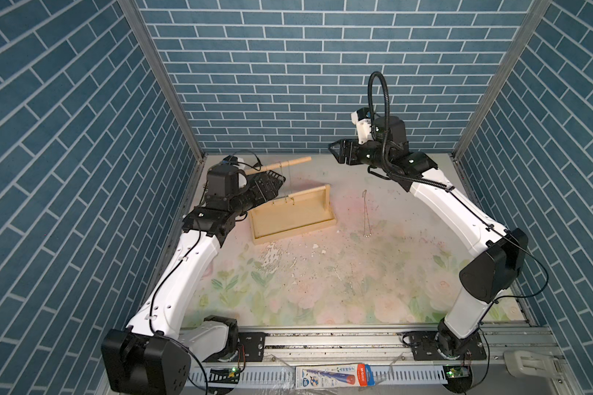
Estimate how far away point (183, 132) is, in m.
1.134
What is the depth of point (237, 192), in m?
0.610
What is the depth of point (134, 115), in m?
0.832
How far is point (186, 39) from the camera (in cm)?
87.8
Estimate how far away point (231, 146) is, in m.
1.247
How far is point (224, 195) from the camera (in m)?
0.571
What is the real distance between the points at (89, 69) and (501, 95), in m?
1.270
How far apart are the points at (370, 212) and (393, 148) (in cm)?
49.1
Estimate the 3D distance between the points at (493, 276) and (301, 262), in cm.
59.7
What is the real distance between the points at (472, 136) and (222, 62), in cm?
104.7
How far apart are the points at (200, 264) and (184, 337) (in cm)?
16.9
